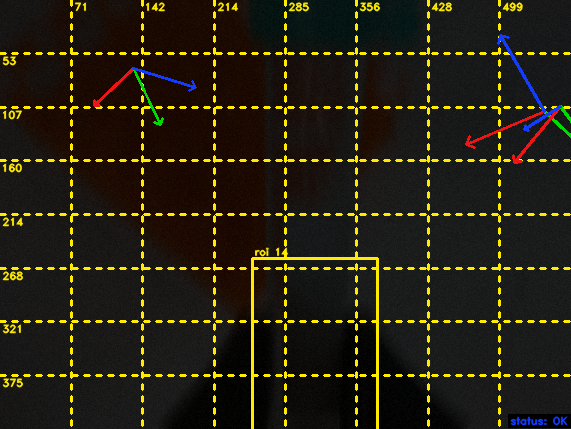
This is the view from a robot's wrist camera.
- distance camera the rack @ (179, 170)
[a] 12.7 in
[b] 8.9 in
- [a]
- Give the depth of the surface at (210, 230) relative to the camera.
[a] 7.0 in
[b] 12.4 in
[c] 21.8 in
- [b]
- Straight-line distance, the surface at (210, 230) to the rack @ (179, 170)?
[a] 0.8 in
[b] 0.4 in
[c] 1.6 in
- [c]
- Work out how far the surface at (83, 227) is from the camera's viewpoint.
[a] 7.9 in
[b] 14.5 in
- [b]
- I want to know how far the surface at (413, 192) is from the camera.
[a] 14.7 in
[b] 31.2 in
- [a]
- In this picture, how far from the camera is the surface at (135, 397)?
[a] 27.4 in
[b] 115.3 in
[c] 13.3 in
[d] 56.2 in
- [c]
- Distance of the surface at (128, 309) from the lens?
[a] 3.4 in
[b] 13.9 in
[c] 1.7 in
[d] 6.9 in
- [b]
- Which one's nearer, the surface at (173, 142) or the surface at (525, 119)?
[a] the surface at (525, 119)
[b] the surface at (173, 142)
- [b]
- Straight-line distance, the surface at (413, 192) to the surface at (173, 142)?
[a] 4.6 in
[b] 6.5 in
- [b]
